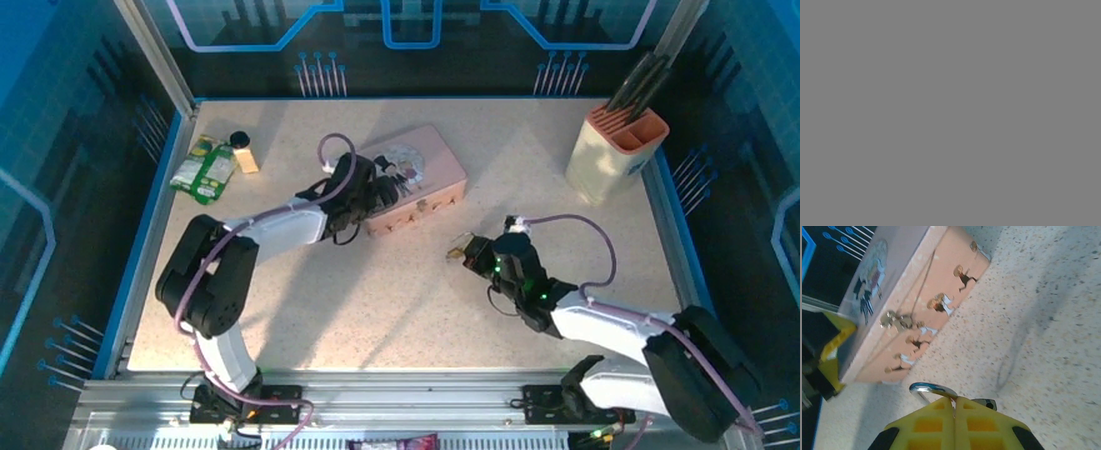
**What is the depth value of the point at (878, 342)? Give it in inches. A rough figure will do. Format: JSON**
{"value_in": 9}

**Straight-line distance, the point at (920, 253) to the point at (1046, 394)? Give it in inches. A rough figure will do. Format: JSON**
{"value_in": 6}

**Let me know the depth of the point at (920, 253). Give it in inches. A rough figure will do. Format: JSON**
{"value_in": 7}

